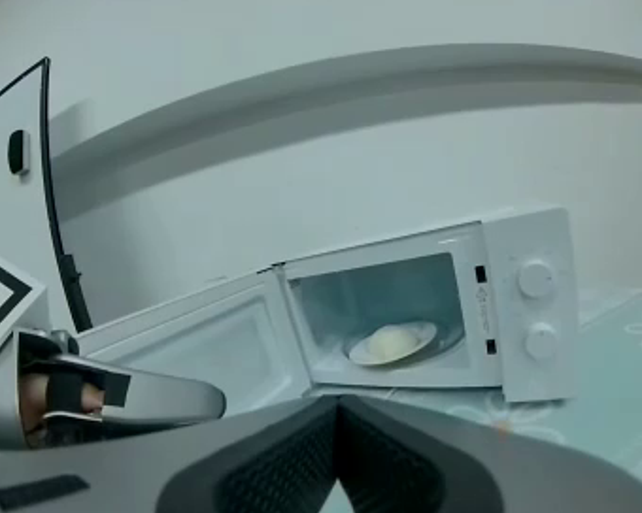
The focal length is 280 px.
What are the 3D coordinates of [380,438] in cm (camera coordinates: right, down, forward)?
(1.7, 5.5, 7.6)

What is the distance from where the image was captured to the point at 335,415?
0.315 feet

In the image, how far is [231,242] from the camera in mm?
849

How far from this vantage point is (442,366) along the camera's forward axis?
15.91 inches

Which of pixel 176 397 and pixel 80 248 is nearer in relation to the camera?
pixel 176 397

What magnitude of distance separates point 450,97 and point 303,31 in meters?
0.511

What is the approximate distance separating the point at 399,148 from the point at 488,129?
1.086ft

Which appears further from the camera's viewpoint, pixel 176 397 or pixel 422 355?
pixel 422 355

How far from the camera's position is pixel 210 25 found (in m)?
0.649

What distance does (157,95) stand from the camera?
66.9cm

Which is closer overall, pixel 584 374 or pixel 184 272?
pixel 584 374

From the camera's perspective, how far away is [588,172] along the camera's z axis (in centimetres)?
82.0

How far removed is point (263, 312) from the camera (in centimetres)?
47.5

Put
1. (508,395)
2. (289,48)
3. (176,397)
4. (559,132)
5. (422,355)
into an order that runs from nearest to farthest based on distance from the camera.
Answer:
(176,397) → (508,395) → (422,355) → (289,48) → (559,132)

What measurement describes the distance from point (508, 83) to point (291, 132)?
0.798 meters

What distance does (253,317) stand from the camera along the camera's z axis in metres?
0.461

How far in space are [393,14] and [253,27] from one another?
0.397 meters

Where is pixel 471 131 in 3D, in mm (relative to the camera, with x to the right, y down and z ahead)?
(491, -413, 819)

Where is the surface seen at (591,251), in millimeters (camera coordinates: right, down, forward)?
(1040, -13, 837)

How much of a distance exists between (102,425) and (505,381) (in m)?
0.421

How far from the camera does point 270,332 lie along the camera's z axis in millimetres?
482

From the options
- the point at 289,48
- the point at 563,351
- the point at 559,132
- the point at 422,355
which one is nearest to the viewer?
the point at 563,351

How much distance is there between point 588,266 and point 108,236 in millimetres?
1744
